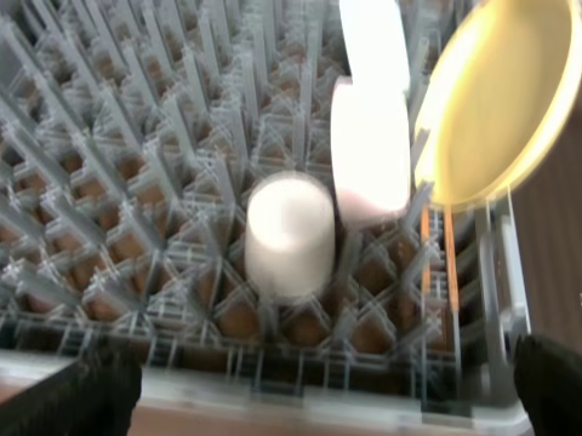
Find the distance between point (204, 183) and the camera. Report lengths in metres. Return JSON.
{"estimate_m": 0.385}

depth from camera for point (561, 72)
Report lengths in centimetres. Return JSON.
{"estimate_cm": 22.4}

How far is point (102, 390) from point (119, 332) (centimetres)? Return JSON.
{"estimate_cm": 26.3}

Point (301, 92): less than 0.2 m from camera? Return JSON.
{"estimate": false}

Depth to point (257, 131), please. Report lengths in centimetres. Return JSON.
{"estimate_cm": 41.7}

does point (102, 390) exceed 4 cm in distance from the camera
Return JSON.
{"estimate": true}

